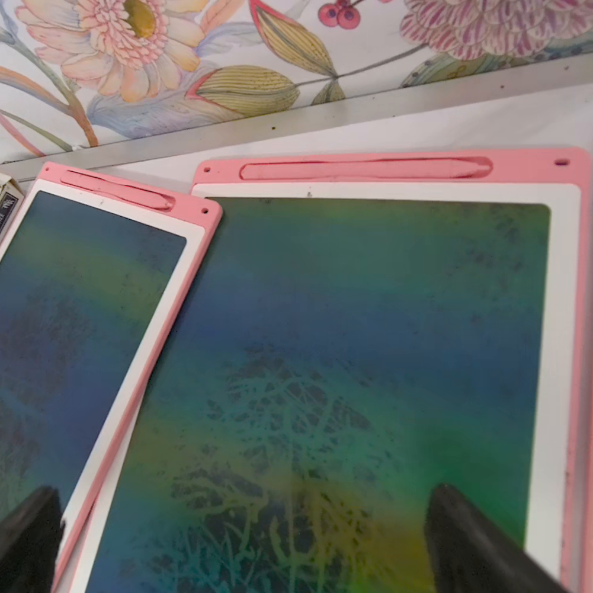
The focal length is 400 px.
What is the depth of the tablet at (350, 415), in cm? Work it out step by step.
Actual size ≈ 18.0 cm
Edge pixels: (142, 405), (570, 427)
Apparent size = √((570 - 142)² + (427 - 405)²) = 429 px
Distance from the camera = focal length × actual size / apparent size = 400 × 18.0 / 429 = 16.8 cm
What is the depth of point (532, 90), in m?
0.191
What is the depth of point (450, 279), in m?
0.166
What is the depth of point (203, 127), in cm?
27.7
